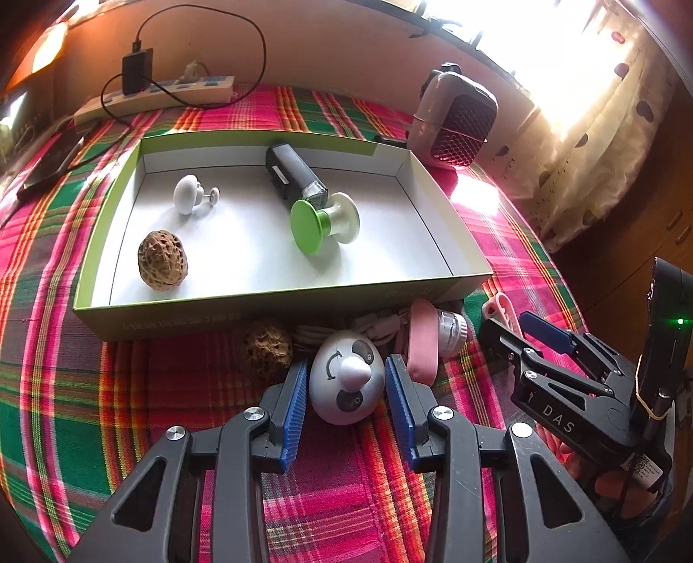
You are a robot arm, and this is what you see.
Between the spot at (490, 355) and the spot at (428, 421), what's the distance (inches)?
4.9 in.

What's the as-the-crow-flies distance from the spot at (361, 296) to the spot at (162, 157) (inches)?
7.3 in.

what is distance of the spot at (162, 157) to the camera
[inches]
5.9 in.

What's the depth of the spot at (336, 349) in this frame (inches)?
4.5 in.

The spot at (428, 421) is how far from the camera (inches)?
3.0 in.

Which has the lower depth value, the spot at (233, 310) or the spot at (492, 399)?
The spot at (233, 310).

How far is the spot at (490, 355) from where the picture was taken (inches)?
6.7 in.

